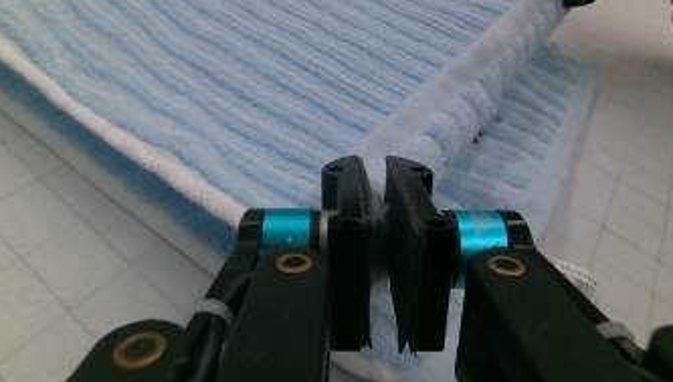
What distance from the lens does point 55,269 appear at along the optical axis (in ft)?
0.412

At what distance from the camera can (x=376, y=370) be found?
0.124 metres

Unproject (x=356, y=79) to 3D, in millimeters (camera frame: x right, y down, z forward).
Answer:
(10, -56, 219)

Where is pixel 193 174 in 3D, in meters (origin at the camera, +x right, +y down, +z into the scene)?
(-0.046, -0.005, 0.141)

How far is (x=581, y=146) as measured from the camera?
0.225 m

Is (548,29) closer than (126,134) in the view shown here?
No

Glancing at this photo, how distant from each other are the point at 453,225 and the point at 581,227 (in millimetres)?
132

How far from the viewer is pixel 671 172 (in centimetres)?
22.7

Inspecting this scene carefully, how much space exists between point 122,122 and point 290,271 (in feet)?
0.405

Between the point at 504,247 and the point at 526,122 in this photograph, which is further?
the point at 526,122

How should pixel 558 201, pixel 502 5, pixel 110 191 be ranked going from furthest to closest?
pixel 502 5 > pixel 558 201 > pixel 110 191

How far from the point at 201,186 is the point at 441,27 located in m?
0.205

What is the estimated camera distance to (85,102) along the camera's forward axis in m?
0.165

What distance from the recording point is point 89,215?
0.458 ft

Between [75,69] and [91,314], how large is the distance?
0.360ft

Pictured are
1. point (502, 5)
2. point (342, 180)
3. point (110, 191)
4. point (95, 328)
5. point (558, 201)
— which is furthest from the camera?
point (502, 5)

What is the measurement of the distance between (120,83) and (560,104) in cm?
22.8

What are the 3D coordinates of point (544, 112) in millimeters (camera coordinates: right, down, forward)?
(114, -43, 239)

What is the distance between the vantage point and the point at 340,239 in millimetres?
81

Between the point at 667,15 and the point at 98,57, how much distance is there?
479mm

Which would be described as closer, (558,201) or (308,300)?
(308,300)

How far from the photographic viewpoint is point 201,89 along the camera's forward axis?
18.6 centimetres

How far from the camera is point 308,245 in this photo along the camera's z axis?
8.4cm
